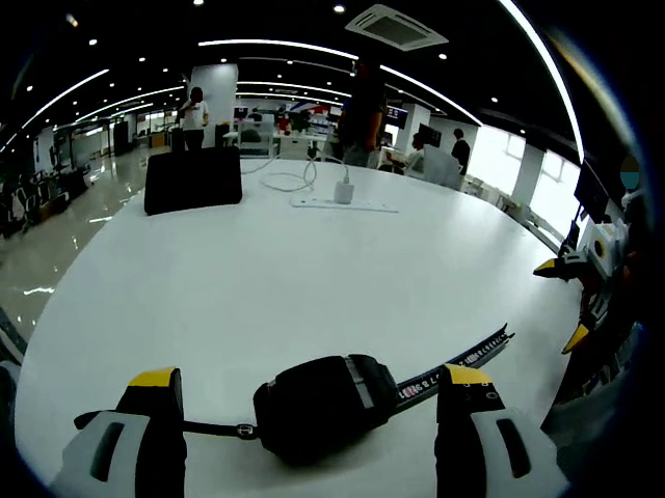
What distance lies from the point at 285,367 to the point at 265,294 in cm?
9.6

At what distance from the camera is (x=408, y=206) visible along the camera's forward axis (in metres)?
0.637

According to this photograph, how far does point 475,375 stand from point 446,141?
708.9 centimetres

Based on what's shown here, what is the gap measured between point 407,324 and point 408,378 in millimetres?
73

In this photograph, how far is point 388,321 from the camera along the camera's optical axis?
243 millimetres

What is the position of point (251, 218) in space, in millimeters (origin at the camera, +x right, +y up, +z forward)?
(-131, 84, 398)

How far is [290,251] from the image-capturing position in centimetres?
32.6

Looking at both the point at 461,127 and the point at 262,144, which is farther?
the point at 461,127

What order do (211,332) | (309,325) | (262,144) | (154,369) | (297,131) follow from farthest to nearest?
1. (297,131)
2. (262,144)
3. (309,325)
4. (211,332)
5. (154,369)

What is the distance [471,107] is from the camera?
3.535 m

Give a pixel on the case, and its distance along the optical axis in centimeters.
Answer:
(317, 398), 8.6 centimeters

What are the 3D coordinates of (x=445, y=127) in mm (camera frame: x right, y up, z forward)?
(3708, 4053, 4900)

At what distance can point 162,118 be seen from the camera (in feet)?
12.042

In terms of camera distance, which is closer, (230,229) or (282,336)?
(282,336)

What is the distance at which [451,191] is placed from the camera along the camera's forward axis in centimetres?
117.6

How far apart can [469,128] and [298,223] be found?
6.723 metres

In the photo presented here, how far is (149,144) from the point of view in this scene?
3.892 metres

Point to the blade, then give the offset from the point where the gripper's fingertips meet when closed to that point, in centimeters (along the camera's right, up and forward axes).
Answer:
[483, 348], offset (20.0, -4.9, 9.0)

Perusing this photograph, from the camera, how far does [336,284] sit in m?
0.282
